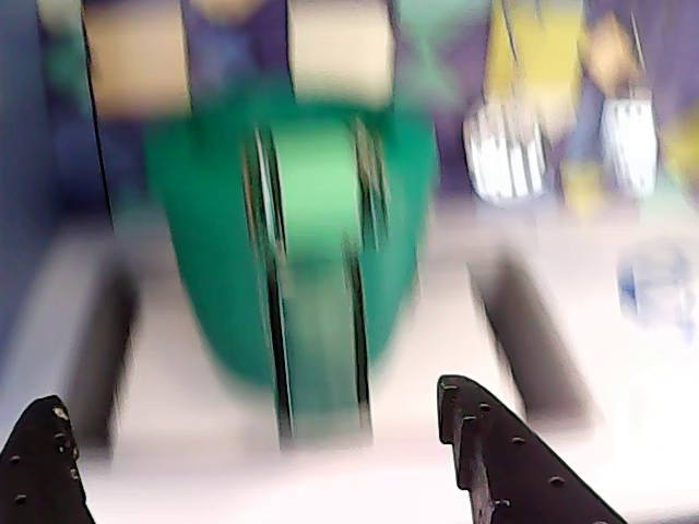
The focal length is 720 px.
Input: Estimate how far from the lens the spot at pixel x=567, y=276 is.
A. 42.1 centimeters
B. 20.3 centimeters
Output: A
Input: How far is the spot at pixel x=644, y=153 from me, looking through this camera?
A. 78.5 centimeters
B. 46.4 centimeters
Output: B
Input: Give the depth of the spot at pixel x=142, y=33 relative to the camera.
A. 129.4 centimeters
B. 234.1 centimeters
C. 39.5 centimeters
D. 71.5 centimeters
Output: C
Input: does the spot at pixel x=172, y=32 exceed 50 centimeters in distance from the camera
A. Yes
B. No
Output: B
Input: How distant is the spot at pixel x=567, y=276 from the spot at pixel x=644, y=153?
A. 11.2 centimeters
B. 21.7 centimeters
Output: A
